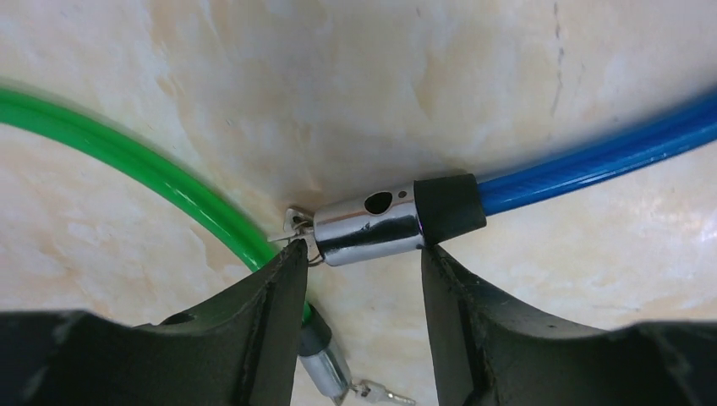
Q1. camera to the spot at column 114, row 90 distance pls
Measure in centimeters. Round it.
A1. 14

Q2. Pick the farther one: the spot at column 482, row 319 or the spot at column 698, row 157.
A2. spot at column 698, row 157

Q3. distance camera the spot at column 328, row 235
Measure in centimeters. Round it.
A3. 14

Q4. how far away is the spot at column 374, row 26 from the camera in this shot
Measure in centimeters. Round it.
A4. 11

